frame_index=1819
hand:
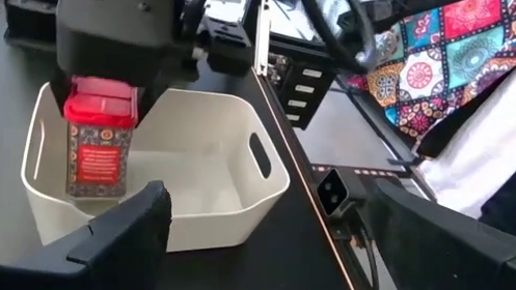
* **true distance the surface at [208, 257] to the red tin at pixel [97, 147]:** 13.6 cm
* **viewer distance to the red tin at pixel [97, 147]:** 23.8 cm
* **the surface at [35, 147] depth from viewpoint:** 23.0 cm
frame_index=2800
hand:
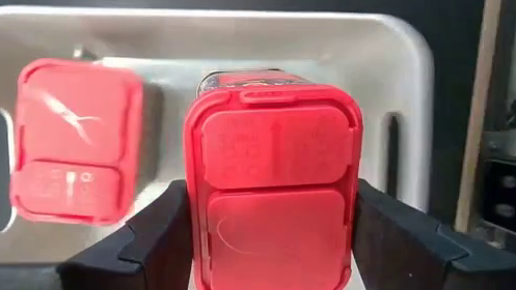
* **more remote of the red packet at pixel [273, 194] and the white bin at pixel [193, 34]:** the white bin
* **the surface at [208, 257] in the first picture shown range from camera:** 29.8 cm
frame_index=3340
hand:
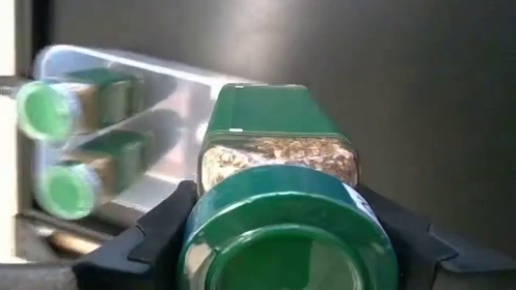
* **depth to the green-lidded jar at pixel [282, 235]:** 6.4 cm
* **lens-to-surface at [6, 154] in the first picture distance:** 30.0 cm
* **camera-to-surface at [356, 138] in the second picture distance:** 9.2 cm
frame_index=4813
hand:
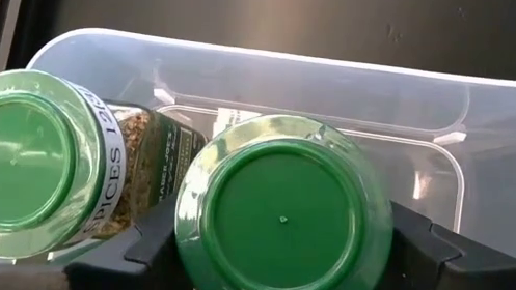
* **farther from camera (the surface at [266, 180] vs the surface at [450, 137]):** the surface at [450, 137]
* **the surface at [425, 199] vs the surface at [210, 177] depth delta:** 11.5 cm
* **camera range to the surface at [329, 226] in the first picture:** 37.4 cm
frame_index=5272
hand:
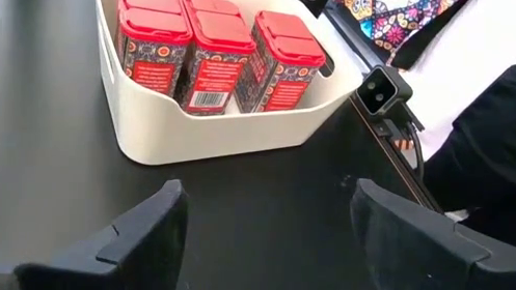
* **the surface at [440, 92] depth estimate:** 198.3 cm
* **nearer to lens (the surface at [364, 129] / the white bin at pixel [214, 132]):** the white bin at pixel [214, 132]
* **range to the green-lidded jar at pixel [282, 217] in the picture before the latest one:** 6.7 cm
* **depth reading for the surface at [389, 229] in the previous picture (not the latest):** 6.9 cm
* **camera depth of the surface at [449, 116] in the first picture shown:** 202.7 cm
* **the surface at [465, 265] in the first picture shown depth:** 6.8 cm
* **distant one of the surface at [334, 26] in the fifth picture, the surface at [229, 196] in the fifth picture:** the surface at [334, 26] in the fifth picture
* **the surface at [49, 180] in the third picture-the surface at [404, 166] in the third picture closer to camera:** the surface at [49, 180] in the third picture
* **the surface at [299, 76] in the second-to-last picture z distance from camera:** 12.3 cm
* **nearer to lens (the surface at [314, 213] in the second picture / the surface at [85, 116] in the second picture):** the surface at [314, 213] in the second picture
